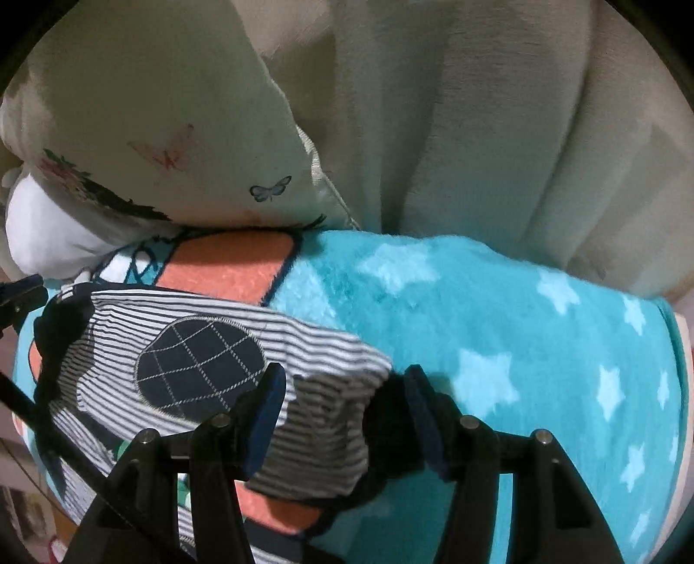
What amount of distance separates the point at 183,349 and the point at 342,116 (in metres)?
0.202

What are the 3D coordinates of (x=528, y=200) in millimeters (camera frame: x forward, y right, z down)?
(164, 148, -78)

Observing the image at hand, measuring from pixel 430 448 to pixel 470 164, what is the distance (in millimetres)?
176

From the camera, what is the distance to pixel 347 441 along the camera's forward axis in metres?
0.134

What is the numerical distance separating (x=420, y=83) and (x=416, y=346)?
16.8 centimetres

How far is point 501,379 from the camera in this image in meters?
0.157

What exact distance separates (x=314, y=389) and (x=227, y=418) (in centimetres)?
8.7

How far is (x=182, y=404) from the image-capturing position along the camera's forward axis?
5.76 inches

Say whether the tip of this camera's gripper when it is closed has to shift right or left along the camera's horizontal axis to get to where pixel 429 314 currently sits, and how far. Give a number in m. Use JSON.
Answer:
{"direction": "right", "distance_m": 0.060}

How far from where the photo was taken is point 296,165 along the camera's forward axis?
16.3cm

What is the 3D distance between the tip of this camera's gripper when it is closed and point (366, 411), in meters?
0.031

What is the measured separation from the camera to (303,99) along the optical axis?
132 millimetres

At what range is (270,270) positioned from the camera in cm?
20.7

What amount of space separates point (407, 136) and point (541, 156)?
9.8 cm

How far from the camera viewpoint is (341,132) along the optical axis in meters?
0.153

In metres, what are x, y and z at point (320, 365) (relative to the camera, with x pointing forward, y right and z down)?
(0.161, -0.014, 0.041)

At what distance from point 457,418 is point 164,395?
17.9cm

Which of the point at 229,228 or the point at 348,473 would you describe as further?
the point at 229,228

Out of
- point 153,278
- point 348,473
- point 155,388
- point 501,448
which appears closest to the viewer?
point 501,448

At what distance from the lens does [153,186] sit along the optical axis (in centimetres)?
13.4

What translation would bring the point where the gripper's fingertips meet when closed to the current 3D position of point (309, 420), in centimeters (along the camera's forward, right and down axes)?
(1.6, -2.1, 3.5)

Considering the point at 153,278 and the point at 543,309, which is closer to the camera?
the point at 543,309

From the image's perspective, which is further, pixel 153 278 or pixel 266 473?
pixel 153 278

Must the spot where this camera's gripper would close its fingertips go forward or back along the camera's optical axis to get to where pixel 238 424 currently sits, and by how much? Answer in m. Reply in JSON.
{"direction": "back", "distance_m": 0.059}

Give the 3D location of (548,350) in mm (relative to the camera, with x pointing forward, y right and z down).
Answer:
(162, 161, 40)

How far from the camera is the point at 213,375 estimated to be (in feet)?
0.550

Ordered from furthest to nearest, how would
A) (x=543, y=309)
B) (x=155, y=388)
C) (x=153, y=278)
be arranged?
1. (x=153, y=278)
2. (x=543, y=309)
3. (x=155, y=388)
